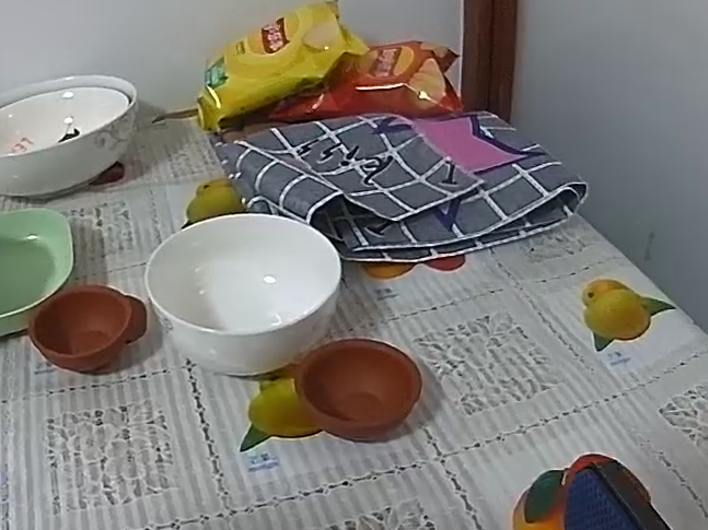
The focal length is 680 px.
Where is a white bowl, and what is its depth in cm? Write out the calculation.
Location: (245, 292)
Edges: (147, 293), (337, 293)
Span in the image = 337 - 147 = 190 px
True span ≈ 11.8 cm
Distance from the camera = focal length · true span / span in the image = 680 · 11.8 / 190 = 42.2 cm
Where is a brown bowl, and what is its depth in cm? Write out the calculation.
Location: (355, 386)
Edges: (297, 389), (421, 389)
Span in the image = 421 - 297 = 124 px
True span ≈ 7.1 cm
Distance from the camera = focal length · true span / span in the image = 680 · 7.1 / 124 = 38.9 cm
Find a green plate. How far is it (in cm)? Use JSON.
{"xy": [21, 268], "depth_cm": 53.2}
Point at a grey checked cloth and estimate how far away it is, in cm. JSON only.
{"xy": [391, 189], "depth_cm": 54.8}
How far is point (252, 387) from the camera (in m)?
0.421
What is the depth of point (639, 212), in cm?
64.1
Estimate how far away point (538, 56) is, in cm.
75.2
